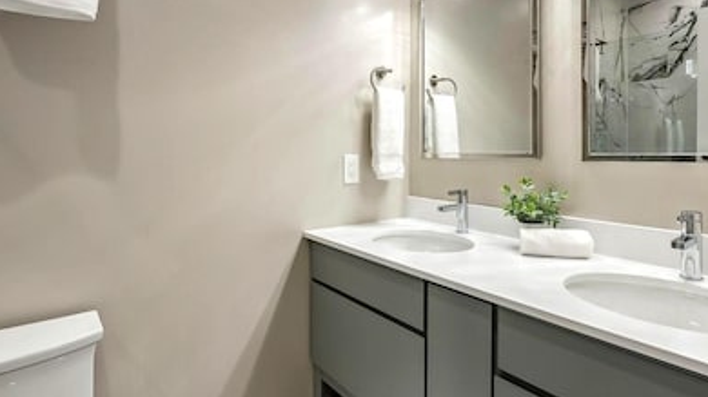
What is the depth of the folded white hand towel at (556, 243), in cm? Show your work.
Endpoints: (519, 242), (594, 244)
Physical size: about 22.6 cm
Size in the image = sqrt((594 - 519)^2 + (244 - 242)^2) = 75 px
Focal length: about 420 px
Distance from the camera = focal length * physical size / size in the image = 420 * 22.6 / 75 = 126.6 cm
